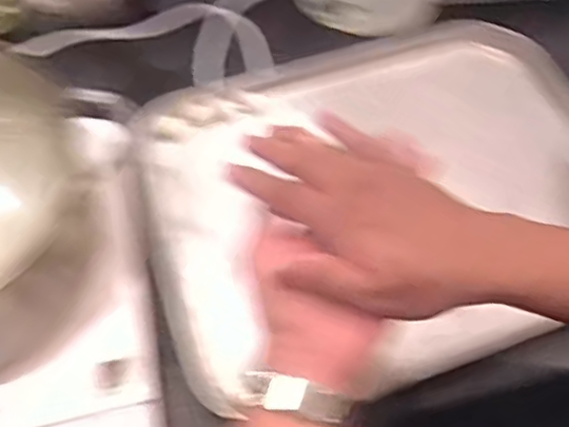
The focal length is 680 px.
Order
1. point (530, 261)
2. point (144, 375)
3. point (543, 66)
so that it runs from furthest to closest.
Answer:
point (543, 66) > point (144, 375) > point (530, 261)

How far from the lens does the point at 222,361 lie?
0.605m

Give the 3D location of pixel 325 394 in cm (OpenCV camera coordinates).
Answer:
(2.4, 10.4, 39.5)

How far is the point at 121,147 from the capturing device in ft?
2.227

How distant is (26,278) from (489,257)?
0.375m

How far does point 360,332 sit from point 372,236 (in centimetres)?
5.9

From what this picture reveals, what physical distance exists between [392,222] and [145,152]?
35.8 centimetres

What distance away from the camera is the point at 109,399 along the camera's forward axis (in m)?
0.571

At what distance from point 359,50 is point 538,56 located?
0.202 metres

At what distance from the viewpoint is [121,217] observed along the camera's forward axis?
62.8cm

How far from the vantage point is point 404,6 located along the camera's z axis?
778 millimetres

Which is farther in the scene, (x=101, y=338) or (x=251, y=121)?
(x=251, y=121)

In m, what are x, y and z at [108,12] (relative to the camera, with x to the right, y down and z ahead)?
(-0.198, -0.226, 0.777)

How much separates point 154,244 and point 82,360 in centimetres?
11.8

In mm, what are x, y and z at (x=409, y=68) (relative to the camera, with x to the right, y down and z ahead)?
(140, -163, 752)

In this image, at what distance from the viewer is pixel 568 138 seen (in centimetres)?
70.0

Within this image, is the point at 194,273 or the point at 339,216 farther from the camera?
the point at 194,273

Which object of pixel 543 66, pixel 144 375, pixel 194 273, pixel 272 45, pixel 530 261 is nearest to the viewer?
pixel 530 261

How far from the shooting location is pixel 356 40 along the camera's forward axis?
78.5 centimetres

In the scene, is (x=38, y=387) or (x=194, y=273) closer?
(x=38, y=387)

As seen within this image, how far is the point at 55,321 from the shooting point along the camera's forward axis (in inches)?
23.05

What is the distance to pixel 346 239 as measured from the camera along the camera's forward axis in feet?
1.359

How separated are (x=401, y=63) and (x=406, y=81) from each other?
0.021 meters
